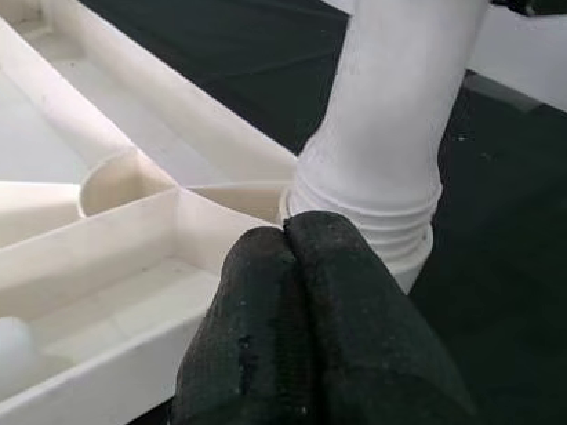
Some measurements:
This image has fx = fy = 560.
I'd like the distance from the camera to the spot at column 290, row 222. The scene depth at the spot at column 290, row 222 is 0.093 meters.
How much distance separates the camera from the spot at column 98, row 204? The spot at column 98, row 204 appears at a camera distance of 0.218 meters.
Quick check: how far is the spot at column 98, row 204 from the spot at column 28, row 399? The distance separating the spot at column 98, row 204 and the spot at column 28, row 399 is roughly 0.101 meters.
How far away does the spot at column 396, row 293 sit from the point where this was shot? The z-distance from the camera to the spot at column 396, row 293 is 0.073 meters.
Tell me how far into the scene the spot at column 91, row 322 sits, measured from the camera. Measured from the camera, the spot at column 91, row 322 is 0.194 meters away.
